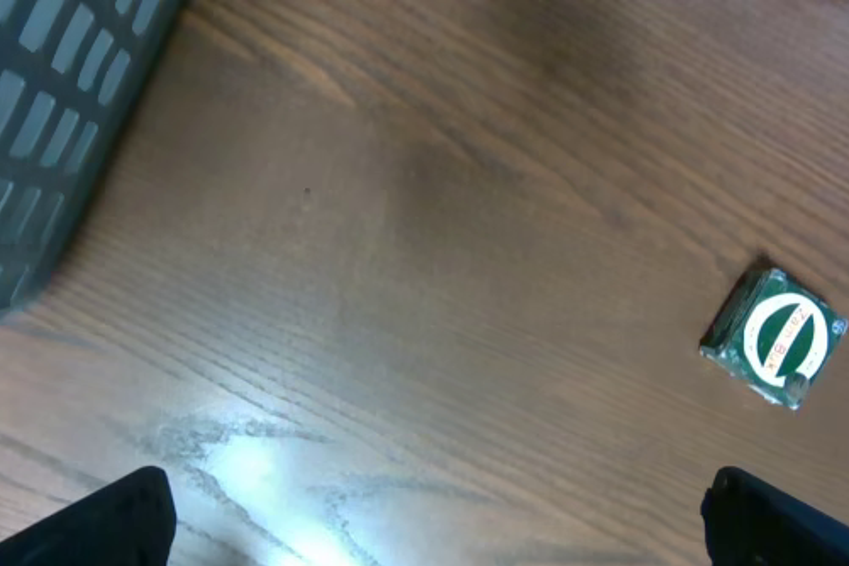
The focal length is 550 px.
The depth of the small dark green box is 32.6 cm.
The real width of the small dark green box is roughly 6.8 cm.
